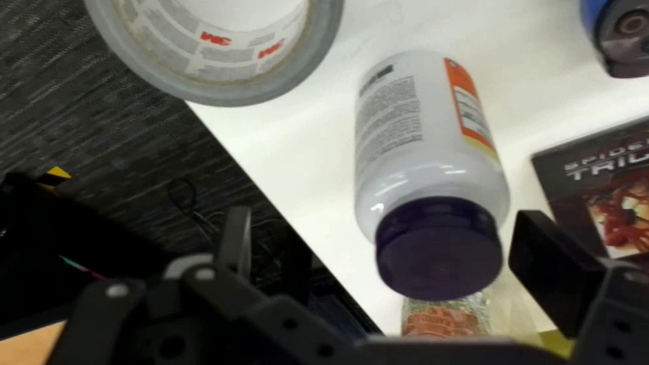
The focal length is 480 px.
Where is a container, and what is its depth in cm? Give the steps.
Pixel: (427, 128)
Edges: (354, 181), (503, 171)
Apparent span = sqrt((503 - 354)^2 + (181 - 171)^2) = 149 px
Actual span ≈ 5.7 cm
Depth = focal length * actual span / apparent span = 480 * 5.7 / 149 = 18.4 cm
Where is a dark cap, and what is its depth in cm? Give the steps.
Pixel: (438, 251)
Edges: (376, 256), (499, 241)
Apparent span = sqrt((499 - 376)^2 + (256 - 241)^2) = 124 px
Actual span ≈ 4.4 cm
Depth = focal length * actual span / apparent span = 480 * 4.4 / 124 = 17.0 cm
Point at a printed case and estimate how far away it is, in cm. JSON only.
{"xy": [633, 207], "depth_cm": 23.5}
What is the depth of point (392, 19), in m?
0.233
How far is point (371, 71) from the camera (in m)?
0.247
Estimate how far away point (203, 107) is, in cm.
27.9
